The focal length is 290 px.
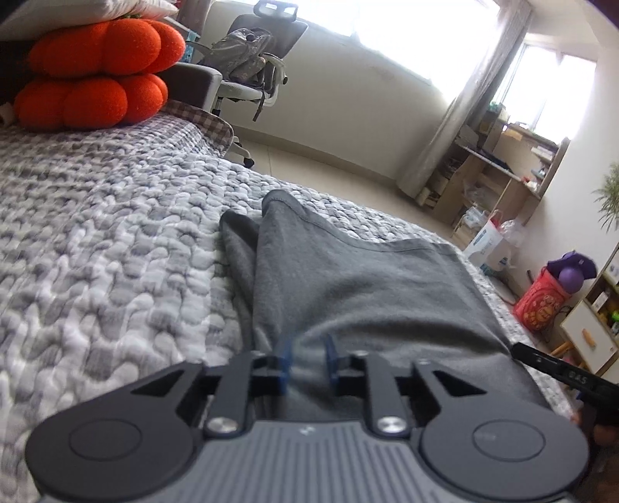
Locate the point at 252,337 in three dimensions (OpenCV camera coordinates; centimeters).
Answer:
(-3.2, 3.8, 16.5)

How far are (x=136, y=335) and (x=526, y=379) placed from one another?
1.109ft

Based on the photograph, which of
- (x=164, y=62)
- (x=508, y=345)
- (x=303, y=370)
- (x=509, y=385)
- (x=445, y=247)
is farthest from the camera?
(x=164, y=62)

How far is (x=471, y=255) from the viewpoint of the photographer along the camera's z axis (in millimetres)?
1784

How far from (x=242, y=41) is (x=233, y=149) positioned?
25.91 inches

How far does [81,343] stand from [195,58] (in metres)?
2.026

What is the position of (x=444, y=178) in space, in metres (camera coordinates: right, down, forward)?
(1.192, -0.820, 2.216)

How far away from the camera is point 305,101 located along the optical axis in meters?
2.006

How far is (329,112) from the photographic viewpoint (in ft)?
6.848

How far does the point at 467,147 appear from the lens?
6.930 feet

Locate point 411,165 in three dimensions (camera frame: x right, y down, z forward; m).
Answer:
(0.941, -0.966, 2.352)

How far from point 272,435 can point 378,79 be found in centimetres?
255.0

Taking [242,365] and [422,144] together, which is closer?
[242,365]

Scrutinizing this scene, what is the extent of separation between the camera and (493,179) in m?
2.006

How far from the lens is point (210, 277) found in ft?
0.643

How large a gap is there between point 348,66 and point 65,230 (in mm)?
2378

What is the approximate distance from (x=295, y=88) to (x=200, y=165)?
80.92 inches

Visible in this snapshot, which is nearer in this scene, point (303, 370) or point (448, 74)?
point (303, 370)

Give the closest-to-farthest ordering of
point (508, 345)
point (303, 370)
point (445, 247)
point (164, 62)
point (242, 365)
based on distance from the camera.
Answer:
point (242, 365) → point (303, 370) → point (508, 345) → point (445, 247) → point (164, 62)

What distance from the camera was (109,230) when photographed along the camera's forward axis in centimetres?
18.9

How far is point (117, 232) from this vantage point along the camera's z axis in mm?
189

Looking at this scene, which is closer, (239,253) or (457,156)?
(239,253)

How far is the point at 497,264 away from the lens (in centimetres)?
167.9
